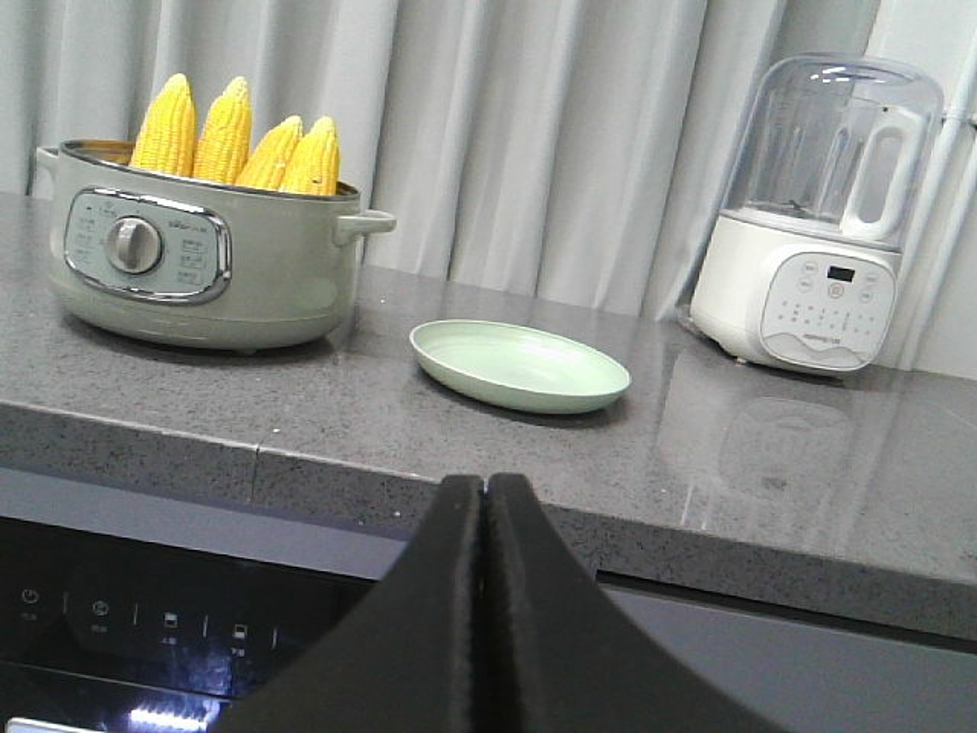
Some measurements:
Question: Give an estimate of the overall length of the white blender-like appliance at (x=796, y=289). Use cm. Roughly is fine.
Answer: 36cm

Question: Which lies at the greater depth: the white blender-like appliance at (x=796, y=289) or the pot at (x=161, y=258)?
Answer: the white blender-like appliance

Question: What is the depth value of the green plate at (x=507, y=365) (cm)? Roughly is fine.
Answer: 70cm

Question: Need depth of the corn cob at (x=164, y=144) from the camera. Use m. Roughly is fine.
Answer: 0.67m

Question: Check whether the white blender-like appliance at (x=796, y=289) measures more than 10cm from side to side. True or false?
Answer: true

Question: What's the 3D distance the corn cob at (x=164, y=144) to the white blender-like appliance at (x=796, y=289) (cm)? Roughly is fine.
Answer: 67cm

